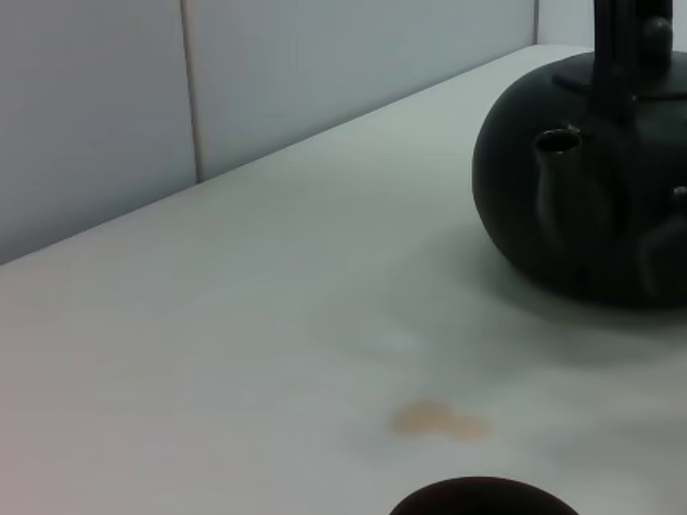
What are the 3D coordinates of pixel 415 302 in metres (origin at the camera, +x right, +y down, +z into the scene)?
(0.030, 0.019, 0.402)

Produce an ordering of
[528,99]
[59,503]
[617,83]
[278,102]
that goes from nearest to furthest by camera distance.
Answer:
[59,503], [617,83], [528,99], [278,102]

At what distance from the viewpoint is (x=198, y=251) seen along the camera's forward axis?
1.495ft

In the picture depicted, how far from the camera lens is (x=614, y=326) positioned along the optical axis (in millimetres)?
377

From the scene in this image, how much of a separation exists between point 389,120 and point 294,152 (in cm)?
8.7

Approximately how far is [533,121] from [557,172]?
3.5cm

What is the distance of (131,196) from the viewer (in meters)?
0.508

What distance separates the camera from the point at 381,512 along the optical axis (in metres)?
0.284

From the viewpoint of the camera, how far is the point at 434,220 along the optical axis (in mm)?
479

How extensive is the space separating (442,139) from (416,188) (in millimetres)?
87

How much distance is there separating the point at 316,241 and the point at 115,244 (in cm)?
9.6

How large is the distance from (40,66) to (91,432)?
0.642 feet

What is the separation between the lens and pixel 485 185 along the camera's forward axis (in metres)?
0.393

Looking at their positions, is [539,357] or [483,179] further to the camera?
[483,179]

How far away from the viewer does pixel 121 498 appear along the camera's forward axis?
295 millimetres

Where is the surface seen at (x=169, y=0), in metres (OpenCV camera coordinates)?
(-0.088, -0.131, 0.494)

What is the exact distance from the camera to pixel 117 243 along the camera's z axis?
1.539 feet

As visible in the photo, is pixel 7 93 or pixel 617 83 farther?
pixel 7 93

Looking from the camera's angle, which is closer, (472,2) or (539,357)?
(539,357)

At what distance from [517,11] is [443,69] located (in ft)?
0.377

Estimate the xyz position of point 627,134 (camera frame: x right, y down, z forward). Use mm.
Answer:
(102, -44, 348)

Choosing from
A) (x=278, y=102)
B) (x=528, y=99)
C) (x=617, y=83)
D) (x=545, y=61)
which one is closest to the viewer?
(x=617, y=83)

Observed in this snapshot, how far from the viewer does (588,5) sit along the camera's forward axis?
793 millimetres
